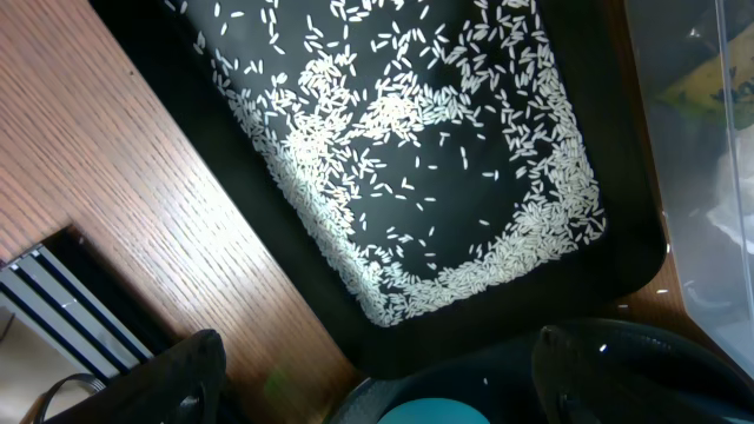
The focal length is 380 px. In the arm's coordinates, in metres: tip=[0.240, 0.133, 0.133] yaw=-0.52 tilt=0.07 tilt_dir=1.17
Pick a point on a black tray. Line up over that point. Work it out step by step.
Black tray: at (603, 271)
Where the gripper would land: (382, 180)
Error right in the picture ≈ 0.132 m
Error up in the picture ≈ -0.049 m
Picture right, in the arm's axes = (cos(yaw), sin(yaw)) = (cos(-0.52), sin(-0.52)) = (0.868, -0.497)
Picture up, in the arm's axes = (-sin(yaw), cos(yaw)) = (0.497, 0.868)
Move = error right * picture right + error up * picture up = 0.132 * (0.868, -0.497) + (-0.049) * (0.497, 0.868) = (0.090, -0.108) m
Target = tip + move = (0.240, 0.133) + (0.090, -0.108) = (0.330, 0.025) m
Length of the move = sqrt(0.090^2 + (-0.108)^2) = 0.141 m
Lined up before moving (within 0.02 m)? 0.141 >= 0.02, so no
